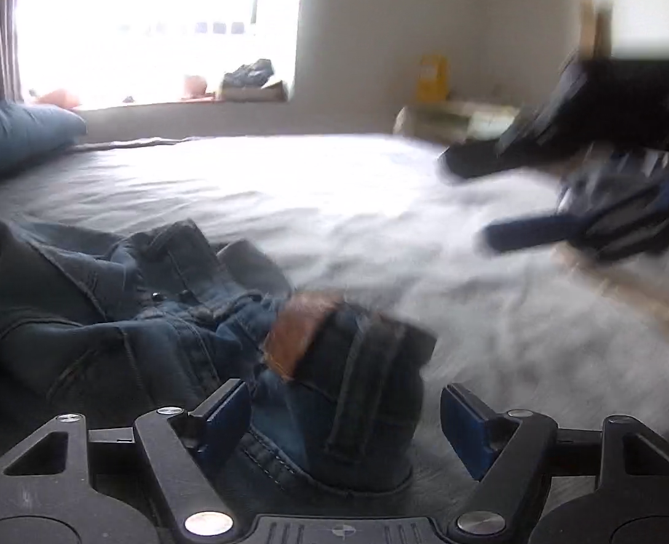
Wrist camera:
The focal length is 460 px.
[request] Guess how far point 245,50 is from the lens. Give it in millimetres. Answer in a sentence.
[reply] Point 245,50 is at a depth of 2665 millimetres.
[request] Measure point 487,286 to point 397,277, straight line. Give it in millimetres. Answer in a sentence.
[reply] The straight-line distance between point 487,286 and point 397,277 is 86 millimetres.
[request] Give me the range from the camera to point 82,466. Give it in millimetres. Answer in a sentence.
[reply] Looking through the camera, point 82,466 is about 71 millimetres away.
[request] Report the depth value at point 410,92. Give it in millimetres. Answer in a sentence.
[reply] Point 410,92 lies at roughly 2399 millimetres from the camera.
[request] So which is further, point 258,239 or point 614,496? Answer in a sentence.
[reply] Between point 258,239 and point 614,496, the greater distance from the camera belongs to point 258,239.
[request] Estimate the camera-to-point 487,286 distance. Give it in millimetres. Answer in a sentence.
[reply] Seen from the camera, point 487,286 lies at a depth of 417 millimetres.
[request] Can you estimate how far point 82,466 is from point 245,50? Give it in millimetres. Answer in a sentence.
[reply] The Euclidean distance from point 245,50 to point 82,466 measures 3018 millimetres.
